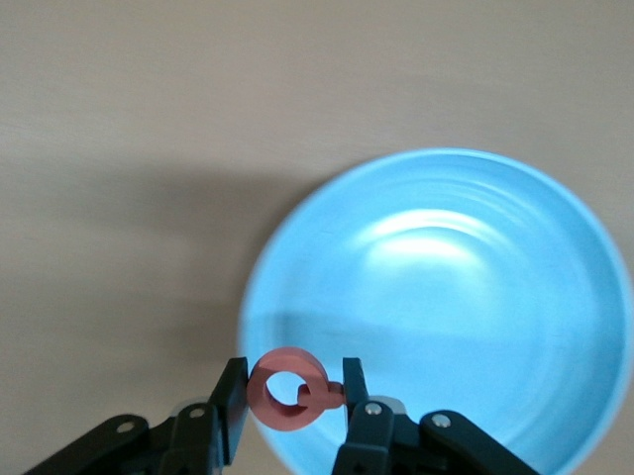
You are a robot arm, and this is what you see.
Question: Give the depth of the spot at [508, 426] relative to the camera. Report lengths in meters. Answer in JSON.
Answer: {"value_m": 0.211}

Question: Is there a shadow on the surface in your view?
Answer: Yes, a soft dark shadow falls across the surface.

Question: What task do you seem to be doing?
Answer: I seem to be moving a small reddish piece to or from a blue plate.

Question: i need the depth for the blue plate located at [475, 298]
Report lengths in meters. Answer in JSON.
Answer: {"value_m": 0.208}

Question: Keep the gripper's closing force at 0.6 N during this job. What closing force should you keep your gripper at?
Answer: I should keep the closing force at 0.6 N.

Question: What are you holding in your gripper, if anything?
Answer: I'm holding a reddish, ring-shaped piece with a small tab on one side.

